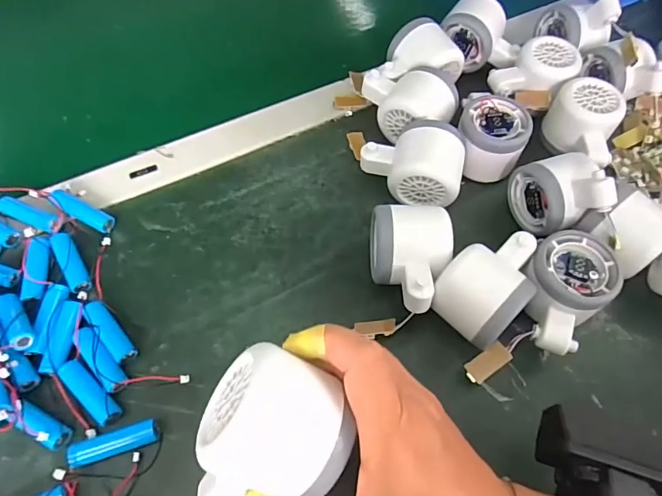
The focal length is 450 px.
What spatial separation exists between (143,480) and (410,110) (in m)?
0.332

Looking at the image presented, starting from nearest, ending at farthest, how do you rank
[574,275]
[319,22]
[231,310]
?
[574,275]
[231,310]
[319,22]

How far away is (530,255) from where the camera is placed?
11.98 inches

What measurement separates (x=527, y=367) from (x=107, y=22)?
2.697 ft

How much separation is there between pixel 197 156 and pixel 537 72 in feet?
1.049

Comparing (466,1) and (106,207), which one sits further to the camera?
(466,1)

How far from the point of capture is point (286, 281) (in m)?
0.352

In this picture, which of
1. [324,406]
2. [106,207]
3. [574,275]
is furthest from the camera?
[106,207]

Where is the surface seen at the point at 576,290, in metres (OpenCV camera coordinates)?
(0.166, 0.029, 0.292)

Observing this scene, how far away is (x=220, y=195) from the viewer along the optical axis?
1.280ft

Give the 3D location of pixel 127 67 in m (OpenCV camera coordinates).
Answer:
(-0.352, -0.315, 0.808)

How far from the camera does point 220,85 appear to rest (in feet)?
2.876

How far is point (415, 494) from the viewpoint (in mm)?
185

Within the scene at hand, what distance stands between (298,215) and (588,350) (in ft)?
0.817

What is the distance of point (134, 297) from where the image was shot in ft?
1.130

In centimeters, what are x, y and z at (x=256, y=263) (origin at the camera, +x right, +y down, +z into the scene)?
(-5.9, 1.3, 36.1)

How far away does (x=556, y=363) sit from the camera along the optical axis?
1.042ft

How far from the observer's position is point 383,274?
1.040 ft

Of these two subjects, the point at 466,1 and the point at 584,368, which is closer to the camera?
the point at 584,368

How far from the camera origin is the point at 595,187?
308mm

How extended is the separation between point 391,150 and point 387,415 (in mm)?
235

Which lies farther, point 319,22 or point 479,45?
point 319,22

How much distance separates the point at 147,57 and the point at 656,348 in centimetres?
85.8
